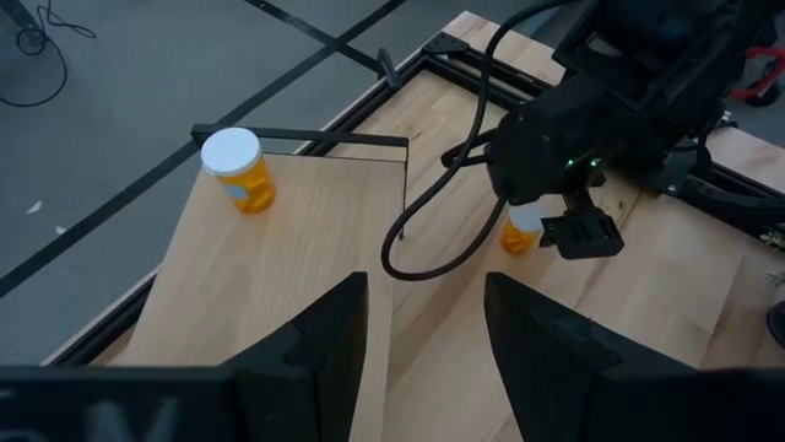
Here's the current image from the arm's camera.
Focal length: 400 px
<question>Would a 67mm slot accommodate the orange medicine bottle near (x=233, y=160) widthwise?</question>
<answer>Yes</answer>
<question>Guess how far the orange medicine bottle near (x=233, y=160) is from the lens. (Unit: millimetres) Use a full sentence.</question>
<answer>Seen from the camera, the orange medicine bottle near (x=233, y=160) lies at a depth of 303mm.</answer>
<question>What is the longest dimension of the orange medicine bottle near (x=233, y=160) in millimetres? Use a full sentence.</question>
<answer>The real-world length of the orange medicine bottle near (x=233, y=160) comes to approximately 73mm.</answer>
